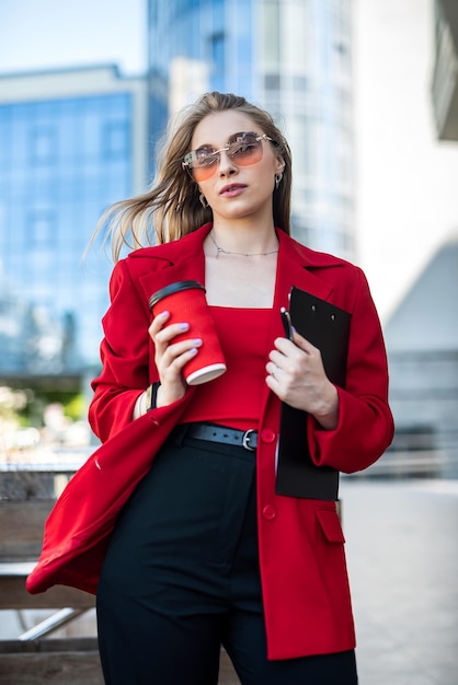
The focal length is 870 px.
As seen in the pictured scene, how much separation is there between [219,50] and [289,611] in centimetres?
3115

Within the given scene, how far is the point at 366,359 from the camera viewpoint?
69.3 inches

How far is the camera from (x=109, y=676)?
1665mm

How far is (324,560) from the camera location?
1.66m

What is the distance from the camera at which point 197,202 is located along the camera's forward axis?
214 centimetres

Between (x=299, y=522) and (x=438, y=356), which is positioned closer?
(x=299, y=522)

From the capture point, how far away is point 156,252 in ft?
6.14

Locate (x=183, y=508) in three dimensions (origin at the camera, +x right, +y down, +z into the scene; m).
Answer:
(-0.09, 0.31, 1.63)

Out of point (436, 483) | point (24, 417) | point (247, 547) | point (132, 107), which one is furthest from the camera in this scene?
point (24, 417)

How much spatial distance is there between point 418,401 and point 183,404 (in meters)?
23.5

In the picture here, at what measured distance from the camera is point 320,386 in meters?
1.56

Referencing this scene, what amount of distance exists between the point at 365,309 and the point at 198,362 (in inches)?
18.6

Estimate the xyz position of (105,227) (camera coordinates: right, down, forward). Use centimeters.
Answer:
(-32, -30, 227)

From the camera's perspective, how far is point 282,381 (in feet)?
5.05

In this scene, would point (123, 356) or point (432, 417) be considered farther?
point (432, 417)

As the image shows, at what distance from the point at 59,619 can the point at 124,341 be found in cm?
289

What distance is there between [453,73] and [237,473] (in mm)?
8831

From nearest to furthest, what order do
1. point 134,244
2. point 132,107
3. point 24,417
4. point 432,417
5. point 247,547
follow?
point 247,547 < point 134,244 < point 432,417 < point 132,107 < point 24,417

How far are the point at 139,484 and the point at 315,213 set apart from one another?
2872 centimetres

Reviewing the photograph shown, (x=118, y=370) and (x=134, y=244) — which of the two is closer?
(x=118, y=370)

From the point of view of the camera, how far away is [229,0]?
30547 mm

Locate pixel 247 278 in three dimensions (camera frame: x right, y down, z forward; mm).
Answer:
(38, -136, 1841)

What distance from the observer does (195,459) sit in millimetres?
1656
